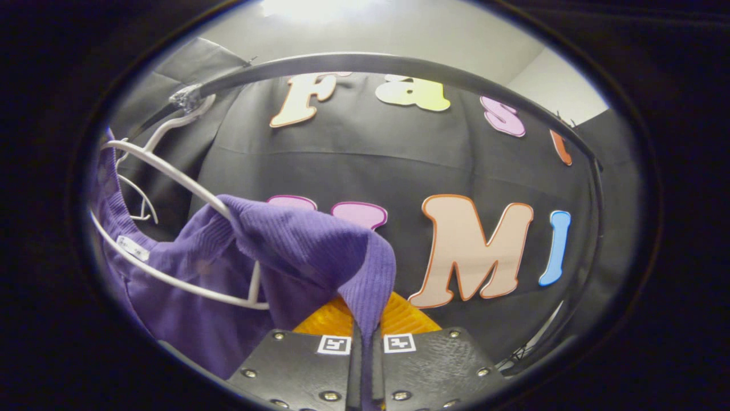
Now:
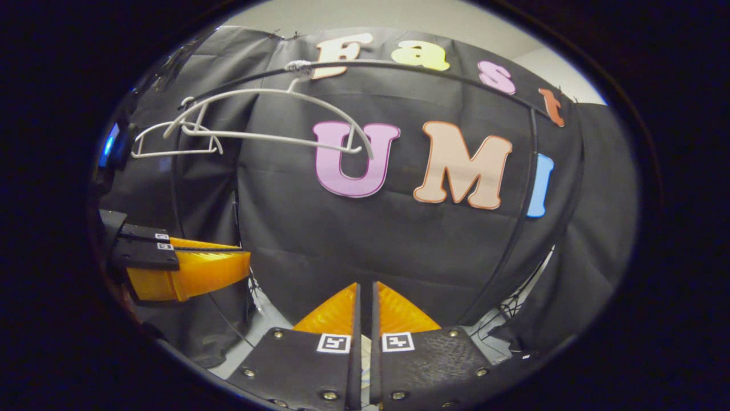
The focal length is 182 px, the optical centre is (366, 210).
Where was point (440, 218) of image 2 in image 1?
[444, 321]
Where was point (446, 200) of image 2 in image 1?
[452, 300]
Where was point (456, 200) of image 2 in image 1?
[465, 297]
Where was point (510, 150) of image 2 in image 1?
[531, 218]
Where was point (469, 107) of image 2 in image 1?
[480, 164]
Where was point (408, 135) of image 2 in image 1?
[399, 218]
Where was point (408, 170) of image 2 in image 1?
[400, 271]
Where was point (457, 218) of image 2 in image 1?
[464, 314]
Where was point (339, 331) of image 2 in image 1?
on the gripper
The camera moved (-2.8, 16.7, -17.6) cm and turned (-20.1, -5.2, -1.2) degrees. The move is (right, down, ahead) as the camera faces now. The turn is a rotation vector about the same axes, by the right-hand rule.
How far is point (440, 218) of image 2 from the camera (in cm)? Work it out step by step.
Match in image 1: (444, 321)
Lens distortion: too large to triangulate
Depth ~ 62.2 cm
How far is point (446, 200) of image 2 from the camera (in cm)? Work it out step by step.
Match in image 1: (452, 300)
Lens distortion: too large to triangulate
Depth ~ 59.8 cm
